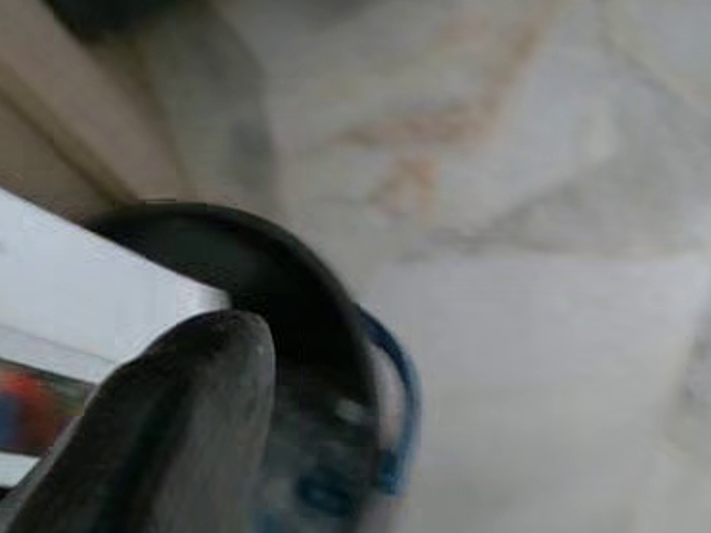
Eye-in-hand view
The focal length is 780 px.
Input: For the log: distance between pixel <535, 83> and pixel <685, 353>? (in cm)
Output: Approximately 33.1 cm.
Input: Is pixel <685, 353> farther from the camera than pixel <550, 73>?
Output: No.
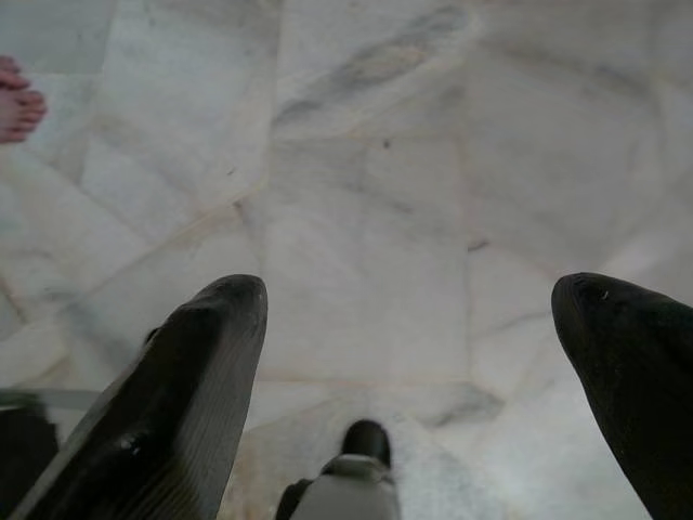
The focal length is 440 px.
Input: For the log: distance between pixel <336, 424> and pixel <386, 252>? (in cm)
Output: Approximately 26.5 cm.
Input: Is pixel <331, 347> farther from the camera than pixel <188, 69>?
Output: No.
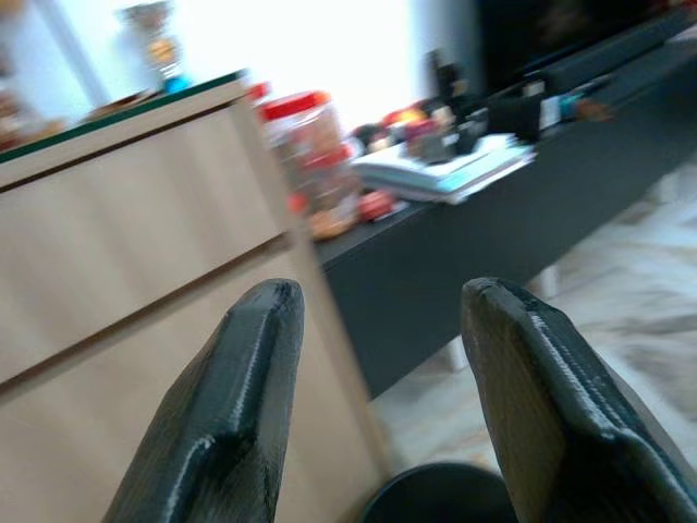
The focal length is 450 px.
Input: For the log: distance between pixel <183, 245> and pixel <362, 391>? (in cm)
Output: Approximately 35.1 cm.
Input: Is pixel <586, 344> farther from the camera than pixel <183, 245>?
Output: No.
